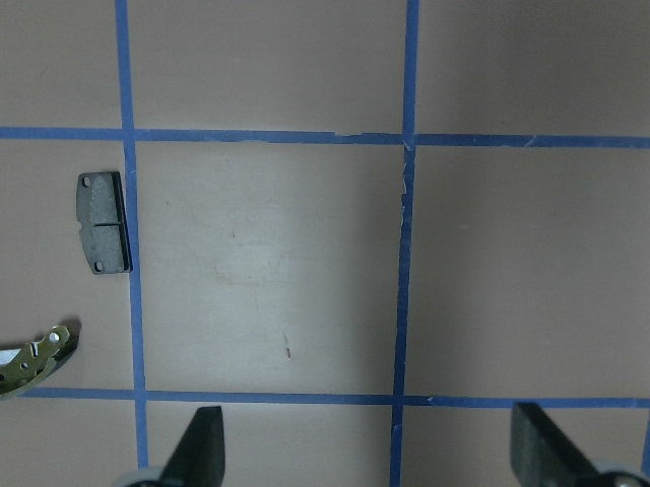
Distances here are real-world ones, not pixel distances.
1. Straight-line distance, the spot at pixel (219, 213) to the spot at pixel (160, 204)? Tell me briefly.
0.052 m or so.
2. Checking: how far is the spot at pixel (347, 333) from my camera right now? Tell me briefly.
I'd estimate 0.430 m.
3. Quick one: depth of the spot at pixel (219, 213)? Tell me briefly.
0.413 m or so.
